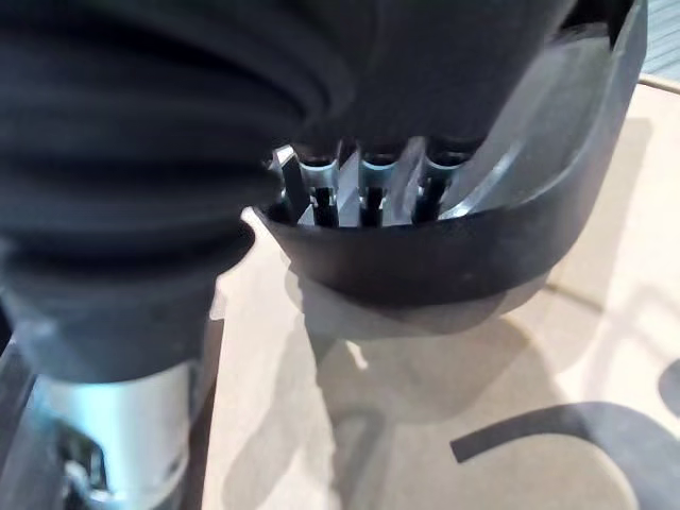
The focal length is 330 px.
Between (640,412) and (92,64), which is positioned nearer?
(92,64)

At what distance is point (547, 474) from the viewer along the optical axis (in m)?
0.108

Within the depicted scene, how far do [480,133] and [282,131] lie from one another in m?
0.053

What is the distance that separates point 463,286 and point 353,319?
0.165 ft

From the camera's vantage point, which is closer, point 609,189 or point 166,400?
point 166,400

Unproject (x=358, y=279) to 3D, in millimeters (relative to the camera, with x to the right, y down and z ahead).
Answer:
(14, 3, 129)

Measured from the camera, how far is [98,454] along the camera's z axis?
3.63 inches

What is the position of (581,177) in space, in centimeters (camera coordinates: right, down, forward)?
(8.6, -3.1, 11.1)

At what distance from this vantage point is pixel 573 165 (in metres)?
0.107

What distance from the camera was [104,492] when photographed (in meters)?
0.099

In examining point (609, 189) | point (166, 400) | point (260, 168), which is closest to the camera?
point (260, 168)

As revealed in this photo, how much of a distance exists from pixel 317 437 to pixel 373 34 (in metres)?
0.130

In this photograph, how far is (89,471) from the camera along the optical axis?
95 millimetres

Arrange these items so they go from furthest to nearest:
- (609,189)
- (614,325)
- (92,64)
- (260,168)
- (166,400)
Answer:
(609,189) > (614,325) > (166,400) > (260,168) > (92,64)

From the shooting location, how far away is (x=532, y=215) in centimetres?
11.1

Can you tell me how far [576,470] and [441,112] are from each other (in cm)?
11.7

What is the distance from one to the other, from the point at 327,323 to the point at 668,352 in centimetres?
12.7

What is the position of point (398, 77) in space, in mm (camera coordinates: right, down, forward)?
(15, -39, 67)

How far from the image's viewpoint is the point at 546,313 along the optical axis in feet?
0.441

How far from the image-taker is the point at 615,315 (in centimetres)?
12.7

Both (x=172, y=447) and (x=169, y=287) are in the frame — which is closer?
(x=169, y=287)

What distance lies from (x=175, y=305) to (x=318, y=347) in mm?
93

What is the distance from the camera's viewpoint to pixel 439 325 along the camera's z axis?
0.143 m
